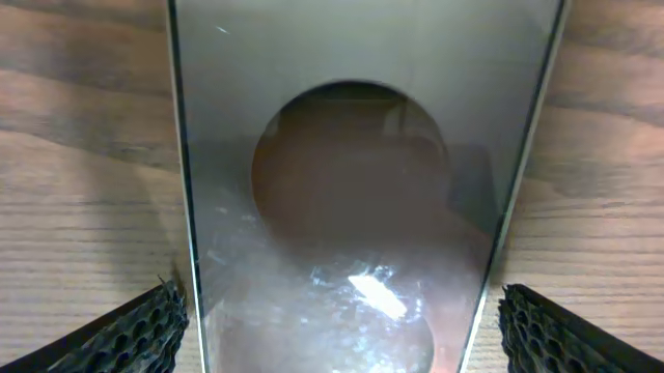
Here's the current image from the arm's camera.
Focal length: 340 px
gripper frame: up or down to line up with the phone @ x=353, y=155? up
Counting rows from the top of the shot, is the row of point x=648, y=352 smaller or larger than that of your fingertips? larger
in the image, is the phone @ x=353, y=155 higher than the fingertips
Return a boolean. true
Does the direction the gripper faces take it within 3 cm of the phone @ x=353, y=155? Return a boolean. false
